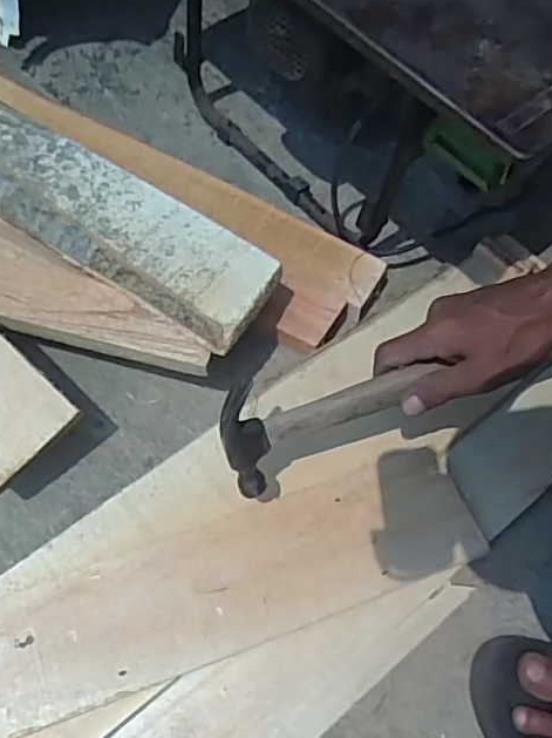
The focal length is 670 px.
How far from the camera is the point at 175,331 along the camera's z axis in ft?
1.865

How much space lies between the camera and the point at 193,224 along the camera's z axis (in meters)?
0.600

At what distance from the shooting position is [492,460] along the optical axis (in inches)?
23.96

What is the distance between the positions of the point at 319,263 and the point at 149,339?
198 millimetres

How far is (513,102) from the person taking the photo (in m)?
0.495

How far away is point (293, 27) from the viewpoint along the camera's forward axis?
1.869 ft

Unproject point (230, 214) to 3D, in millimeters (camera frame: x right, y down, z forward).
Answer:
(-51, -156, 694)

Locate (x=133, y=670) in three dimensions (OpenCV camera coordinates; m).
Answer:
(-0.108, 0.225, 0.473)

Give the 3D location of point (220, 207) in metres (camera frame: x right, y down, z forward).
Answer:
(-0.061, -0.164, 0.697)

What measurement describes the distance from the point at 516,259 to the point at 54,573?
526 mm

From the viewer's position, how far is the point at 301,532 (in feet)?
1.753

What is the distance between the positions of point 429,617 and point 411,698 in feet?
0.212

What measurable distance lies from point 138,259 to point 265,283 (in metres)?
0.111

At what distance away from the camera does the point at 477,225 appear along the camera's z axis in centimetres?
74.1

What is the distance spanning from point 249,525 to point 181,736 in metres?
0.165

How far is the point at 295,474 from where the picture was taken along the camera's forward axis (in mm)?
581

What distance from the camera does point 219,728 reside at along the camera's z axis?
0.480 metres

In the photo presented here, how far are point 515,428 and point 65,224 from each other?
444mm
